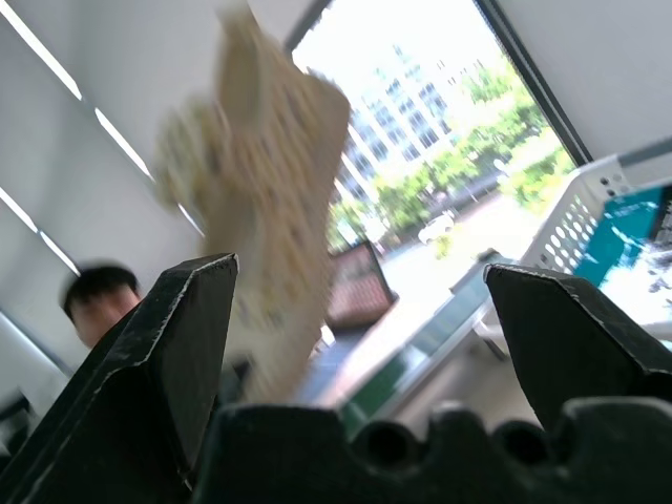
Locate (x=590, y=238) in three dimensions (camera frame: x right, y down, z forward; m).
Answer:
(0.264, -0.014, 0.429)

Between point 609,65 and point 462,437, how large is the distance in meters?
0.724

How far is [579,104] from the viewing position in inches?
26.08

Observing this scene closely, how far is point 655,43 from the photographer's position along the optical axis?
54.0 centimetres

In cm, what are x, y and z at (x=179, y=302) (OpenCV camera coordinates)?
(-2.5, 0.8, 6.8)

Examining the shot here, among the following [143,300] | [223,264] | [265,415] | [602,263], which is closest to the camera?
[265,415]

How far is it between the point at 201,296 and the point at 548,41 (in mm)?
734

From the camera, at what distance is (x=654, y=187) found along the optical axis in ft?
1.292

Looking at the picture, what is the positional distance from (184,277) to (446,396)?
0.372 m

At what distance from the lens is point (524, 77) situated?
0.693 m

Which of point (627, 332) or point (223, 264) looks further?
point (223, 264)

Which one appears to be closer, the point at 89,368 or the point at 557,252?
the point at 89,368

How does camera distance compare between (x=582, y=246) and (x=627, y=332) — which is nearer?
(x=627, y=332)

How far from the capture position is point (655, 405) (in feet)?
0.167

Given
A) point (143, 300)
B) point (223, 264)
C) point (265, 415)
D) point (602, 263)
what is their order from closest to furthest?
point (265, 415) → point (143, 300) → point (223, 264) → point (602, 263)

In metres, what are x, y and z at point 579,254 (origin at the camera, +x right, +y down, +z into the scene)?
(0.248, 0.002, 0.422)

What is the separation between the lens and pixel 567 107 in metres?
0.680

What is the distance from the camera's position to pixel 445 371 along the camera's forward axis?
1.323 ft

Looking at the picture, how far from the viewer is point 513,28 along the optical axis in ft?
2.169

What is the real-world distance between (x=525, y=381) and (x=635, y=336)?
0.028 meters

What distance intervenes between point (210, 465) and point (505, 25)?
78.8 cm

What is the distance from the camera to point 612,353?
0.206 ft
